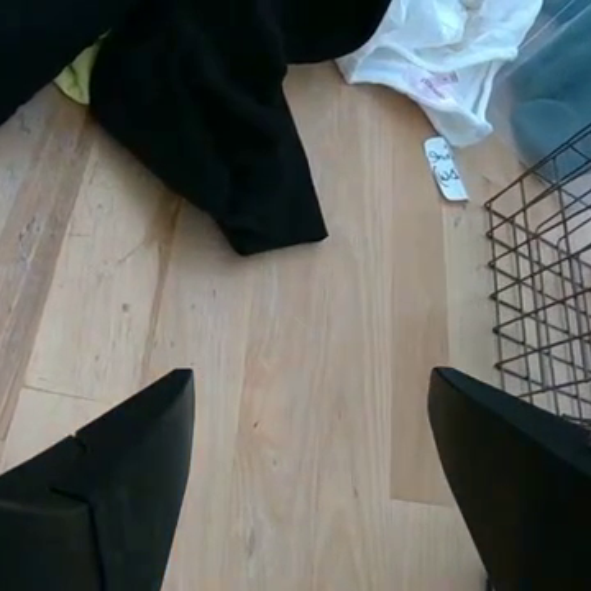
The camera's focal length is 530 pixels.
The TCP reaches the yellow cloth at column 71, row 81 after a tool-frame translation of 0.097 m to the left, 0.064 m up and 0.169 m forward.
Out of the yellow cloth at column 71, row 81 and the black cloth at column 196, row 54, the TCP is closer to the black cloth.
